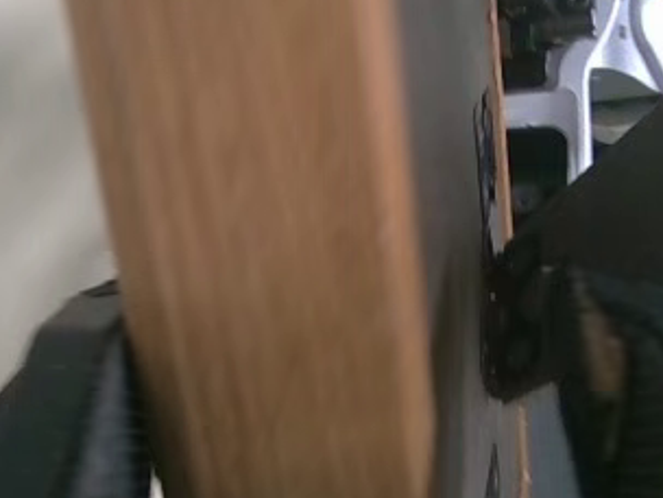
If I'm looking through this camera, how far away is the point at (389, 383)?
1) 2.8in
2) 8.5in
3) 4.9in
1) 2.8in
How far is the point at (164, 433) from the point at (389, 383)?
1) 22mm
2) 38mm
1) 22mm
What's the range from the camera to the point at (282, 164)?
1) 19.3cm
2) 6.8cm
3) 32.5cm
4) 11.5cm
2) 6.8cm
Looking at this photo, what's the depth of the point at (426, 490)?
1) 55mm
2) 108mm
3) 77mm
3) 77mm
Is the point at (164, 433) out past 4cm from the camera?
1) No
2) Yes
2) Yes
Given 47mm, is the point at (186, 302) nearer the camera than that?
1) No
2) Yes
1) No
